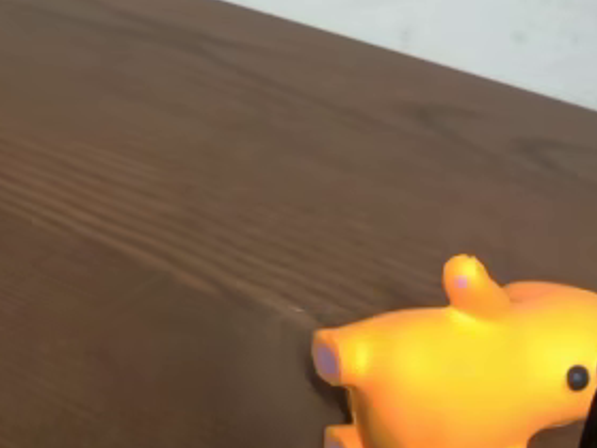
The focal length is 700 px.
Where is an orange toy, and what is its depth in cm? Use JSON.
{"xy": [472, 372], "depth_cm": 24.5}
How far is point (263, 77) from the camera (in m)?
0.536
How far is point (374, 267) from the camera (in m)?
0.377
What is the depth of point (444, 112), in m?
0.536
